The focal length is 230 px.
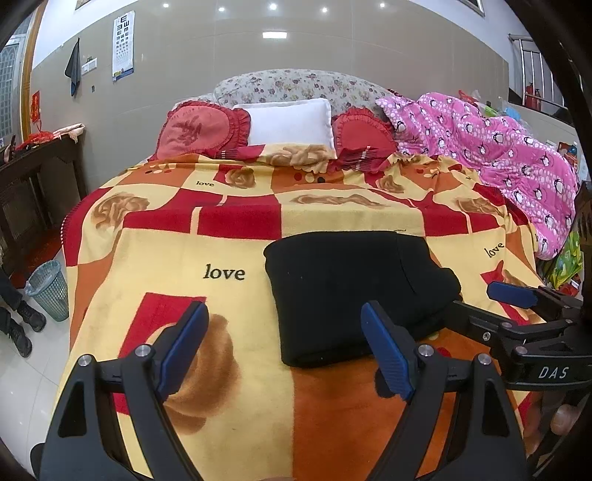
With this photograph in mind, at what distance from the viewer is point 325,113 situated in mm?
785

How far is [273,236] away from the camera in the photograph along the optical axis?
0.312 metres

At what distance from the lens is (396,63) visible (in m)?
0.889

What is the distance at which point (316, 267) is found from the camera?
21.3 centimetres

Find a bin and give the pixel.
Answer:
[50, 291]

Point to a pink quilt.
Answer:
(492, 148)

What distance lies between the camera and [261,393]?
16.0 cm

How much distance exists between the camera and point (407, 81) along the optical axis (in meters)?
0.940

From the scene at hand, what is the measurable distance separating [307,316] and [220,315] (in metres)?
0.105

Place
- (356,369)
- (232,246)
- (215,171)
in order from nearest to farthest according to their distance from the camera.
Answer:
(356,369) < (232,246) < (215,171)

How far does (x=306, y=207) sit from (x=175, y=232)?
19.3cm

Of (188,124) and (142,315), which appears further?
(188,124)

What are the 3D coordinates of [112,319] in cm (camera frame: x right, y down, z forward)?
(-20.4, 9.2, 20.3)

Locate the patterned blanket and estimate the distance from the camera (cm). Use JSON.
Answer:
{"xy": [229, 237], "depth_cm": 30.8}

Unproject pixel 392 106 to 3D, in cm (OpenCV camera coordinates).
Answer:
(46.7, -58.8, 77.8)

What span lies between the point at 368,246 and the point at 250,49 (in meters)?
1.246

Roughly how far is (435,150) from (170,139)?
1188 mm

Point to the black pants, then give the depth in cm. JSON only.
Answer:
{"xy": [355, 292], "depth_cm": 19.6}

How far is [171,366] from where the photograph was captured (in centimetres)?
6.8

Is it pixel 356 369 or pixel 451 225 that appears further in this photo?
pixel 451 225

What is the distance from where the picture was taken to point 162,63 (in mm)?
880
